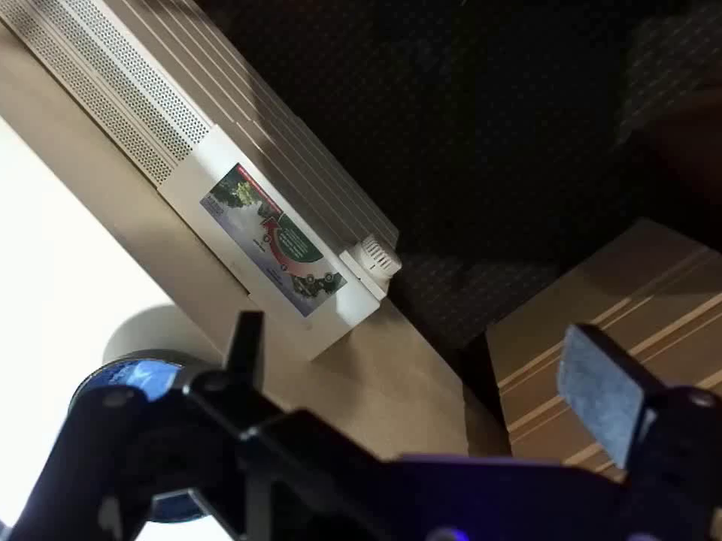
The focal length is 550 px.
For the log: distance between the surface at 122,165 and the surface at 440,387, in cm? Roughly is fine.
77
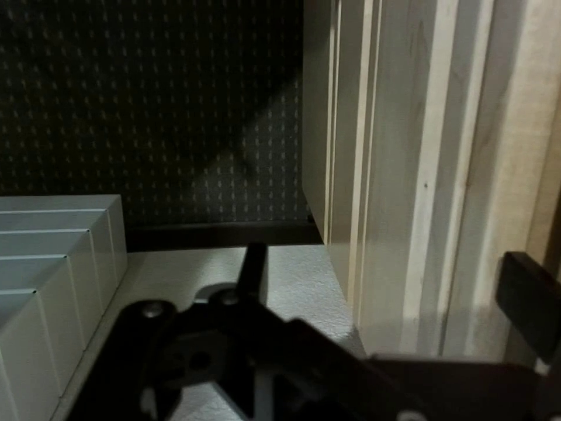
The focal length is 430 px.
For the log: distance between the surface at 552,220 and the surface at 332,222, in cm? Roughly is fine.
34
